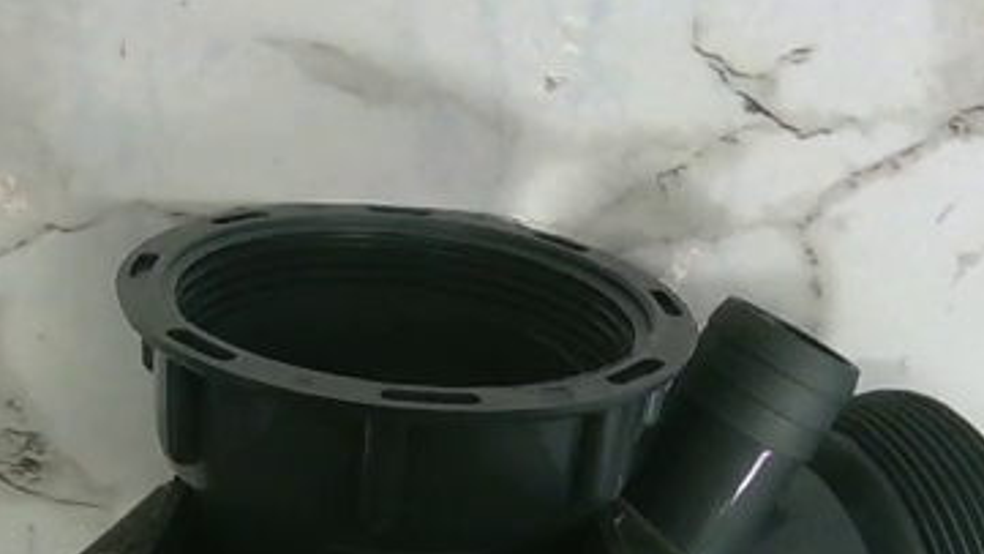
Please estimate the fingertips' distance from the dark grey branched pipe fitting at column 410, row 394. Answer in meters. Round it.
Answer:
0.04 m in a straight line.
